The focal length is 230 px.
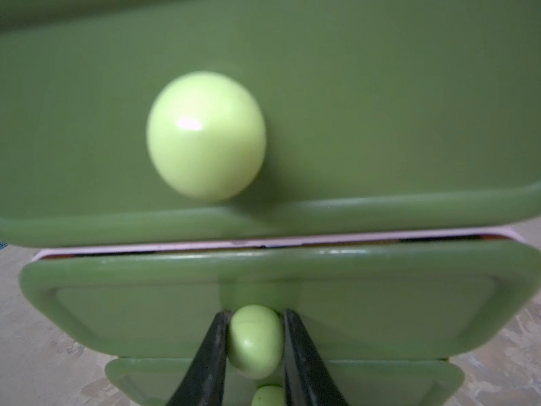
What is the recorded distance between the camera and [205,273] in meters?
0.083

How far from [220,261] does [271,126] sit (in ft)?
0.154

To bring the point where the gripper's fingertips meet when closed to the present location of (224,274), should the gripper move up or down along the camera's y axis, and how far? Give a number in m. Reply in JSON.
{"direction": "up", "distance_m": 0.025}

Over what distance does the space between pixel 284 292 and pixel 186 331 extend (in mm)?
55

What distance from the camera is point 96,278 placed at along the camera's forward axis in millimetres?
87

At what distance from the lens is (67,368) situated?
0.193 metres

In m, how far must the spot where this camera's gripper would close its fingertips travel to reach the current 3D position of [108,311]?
0.070

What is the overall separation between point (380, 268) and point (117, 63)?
93 mm

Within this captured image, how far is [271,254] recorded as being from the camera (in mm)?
79

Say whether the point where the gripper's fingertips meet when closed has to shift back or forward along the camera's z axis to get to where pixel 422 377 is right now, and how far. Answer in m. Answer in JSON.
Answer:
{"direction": "forward", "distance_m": 0.019}

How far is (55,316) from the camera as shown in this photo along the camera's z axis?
0.102 m

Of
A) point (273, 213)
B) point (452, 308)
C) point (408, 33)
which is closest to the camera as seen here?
point (408, 33)

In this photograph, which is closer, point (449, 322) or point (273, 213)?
point (273, 213)

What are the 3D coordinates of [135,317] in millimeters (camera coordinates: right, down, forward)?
(-63, 50, 103)

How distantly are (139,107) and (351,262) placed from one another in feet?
0.250

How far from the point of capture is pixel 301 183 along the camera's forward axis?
0.215 ft

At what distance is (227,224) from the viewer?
71mm

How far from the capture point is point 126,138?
0.196 feet

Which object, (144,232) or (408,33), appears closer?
(408,33)

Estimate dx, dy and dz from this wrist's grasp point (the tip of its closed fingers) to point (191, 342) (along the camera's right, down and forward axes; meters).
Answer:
(-0.035, 0.015, 0.017)

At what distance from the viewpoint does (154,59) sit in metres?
0.050

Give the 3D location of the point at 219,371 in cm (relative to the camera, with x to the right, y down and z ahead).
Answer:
(-1.6, 4.8, 6.9)

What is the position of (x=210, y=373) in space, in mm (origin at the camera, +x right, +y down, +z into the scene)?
(-17, 46, 65)

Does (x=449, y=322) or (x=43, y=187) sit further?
(x=449, y=322)

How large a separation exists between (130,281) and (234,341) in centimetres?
4.6

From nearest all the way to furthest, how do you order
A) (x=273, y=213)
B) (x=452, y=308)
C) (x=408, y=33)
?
1. (x=408, y=33)
2. (x=273, y=213)
3. (x=452, y=308)

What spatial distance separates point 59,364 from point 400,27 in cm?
31.5
